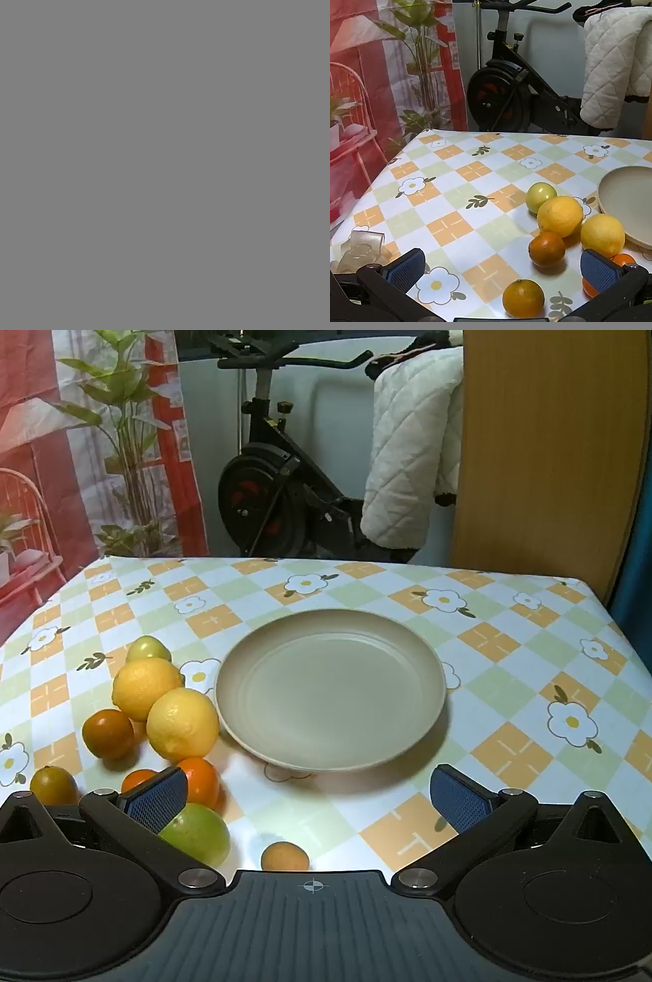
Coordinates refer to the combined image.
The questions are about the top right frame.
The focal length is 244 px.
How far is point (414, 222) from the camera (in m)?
0.367
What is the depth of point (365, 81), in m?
0.727
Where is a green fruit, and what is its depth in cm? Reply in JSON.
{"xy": [541, 197], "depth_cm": 33.8}
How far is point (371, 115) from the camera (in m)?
0.806
